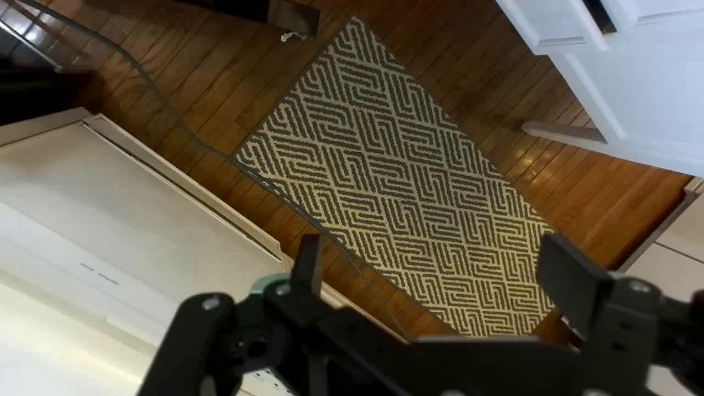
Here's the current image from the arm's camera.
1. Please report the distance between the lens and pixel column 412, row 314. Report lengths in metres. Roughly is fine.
Approx. 1.65 m.
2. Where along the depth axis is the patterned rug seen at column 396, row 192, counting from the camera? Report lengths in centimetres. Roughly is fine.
Approx. 148 cm.
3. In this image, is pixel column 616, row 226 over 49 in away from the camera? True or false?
True.
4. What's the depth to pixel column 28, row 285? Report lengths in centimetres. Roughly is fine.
Approx. 41 cm.
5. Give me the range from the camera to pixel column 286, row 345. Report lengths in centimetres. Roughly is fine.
Approx. 12 cm.
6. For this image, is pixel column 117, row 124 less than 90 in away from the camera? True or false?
True.
